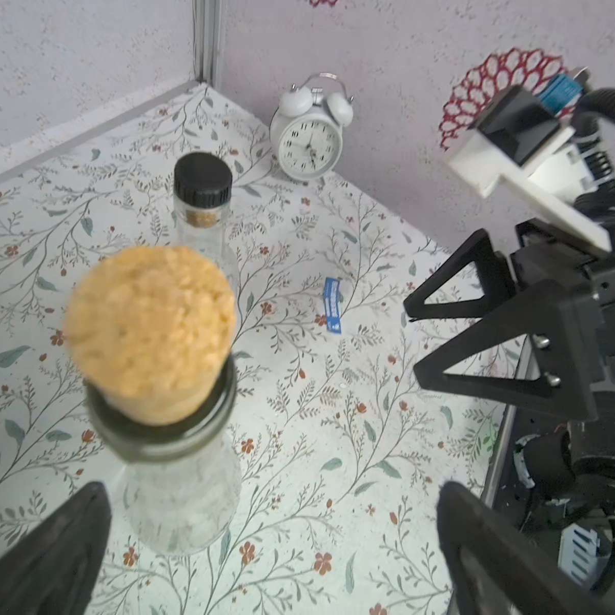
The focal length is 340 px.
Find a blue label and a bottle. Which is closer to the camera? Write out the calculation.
Blue label: at (331, 289), depth ≈ 47.0 cm
Bottle: at (201, 173), depth ≈ 16.8 cm
Depths: 16.8 < 47.0
Closer: bottle
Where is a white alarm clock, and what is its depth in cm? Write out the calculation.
Pixel: (310, 120)
Edge pixels: (274, 113), (342, 136)
Size in pixels = √((342 − 274)² + (136 − 113)²) = 72 px
True size ≈ 10.5 cm
Distance from the camera = focal length × true size ÷ size in pixels = 340 × 10.5 ÷ 72 = 49.6 cm
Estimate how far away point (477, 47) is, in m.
0.459
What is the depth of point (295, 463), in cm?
36.0
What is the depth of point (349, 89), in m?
0.580
